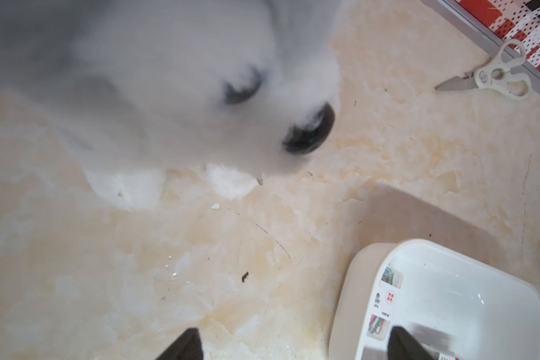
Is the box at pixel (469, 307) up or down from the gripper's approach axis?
down
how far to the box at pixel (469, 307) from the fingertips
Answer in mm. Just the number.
333
